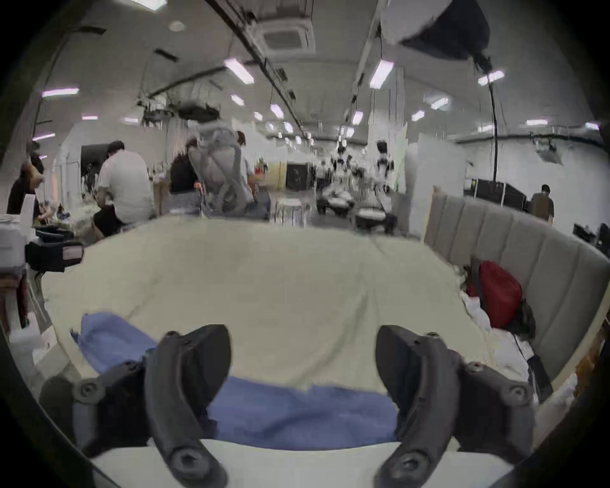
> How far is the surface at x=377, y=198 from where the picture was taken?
~2845 mm
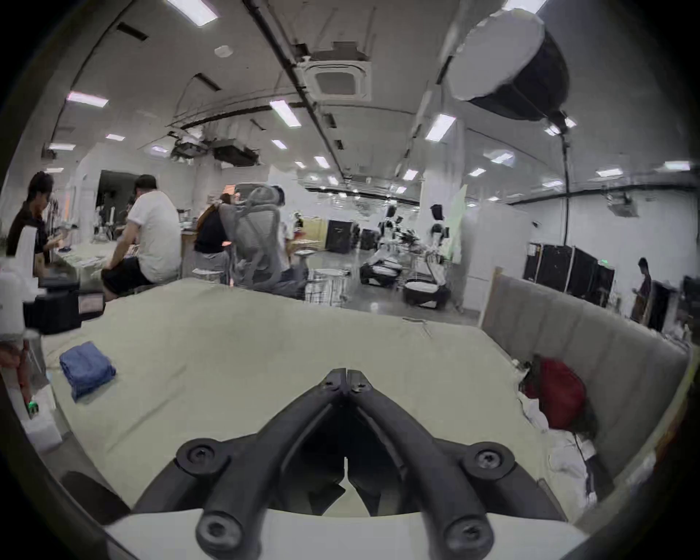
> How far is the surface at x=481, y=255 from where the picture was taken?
~2663 mm
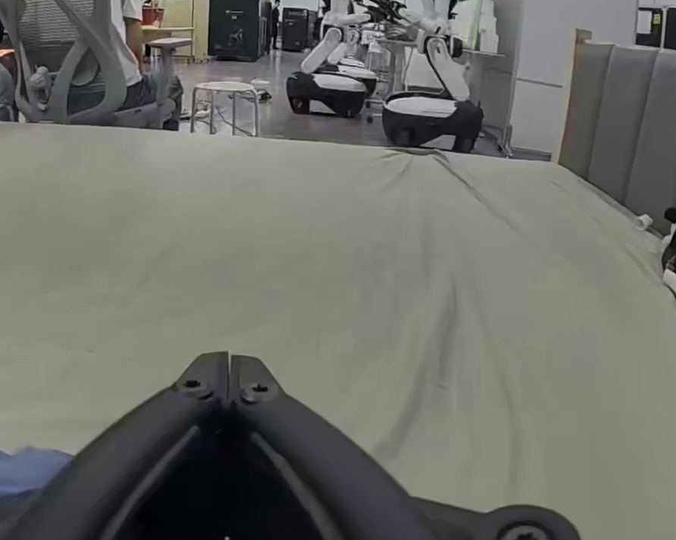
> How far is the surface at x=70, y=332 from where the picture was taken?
~365 mm
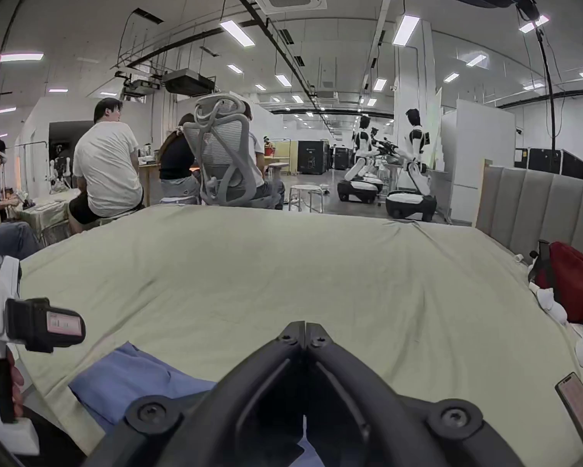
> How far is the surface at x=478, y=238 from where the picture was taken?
~741 mm
